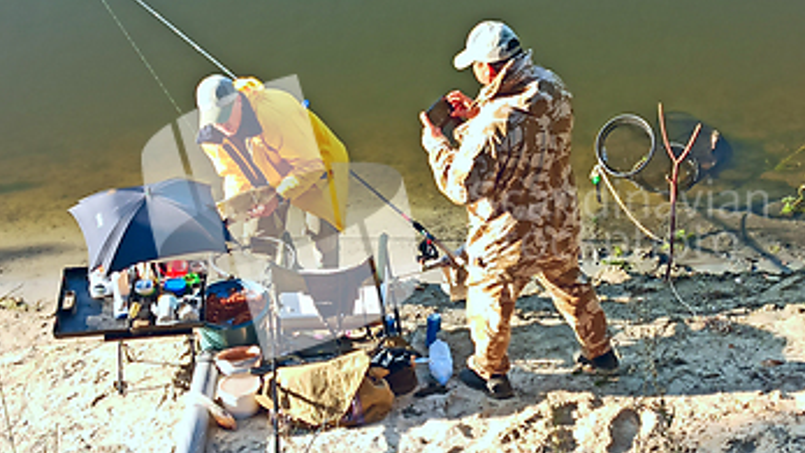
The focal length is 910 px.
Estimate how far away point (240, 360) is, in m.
5.137
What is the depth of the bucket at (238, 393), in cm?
493.8
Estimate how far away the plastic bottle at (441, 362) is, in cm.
519.1
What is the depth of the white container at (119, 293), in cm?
523.0
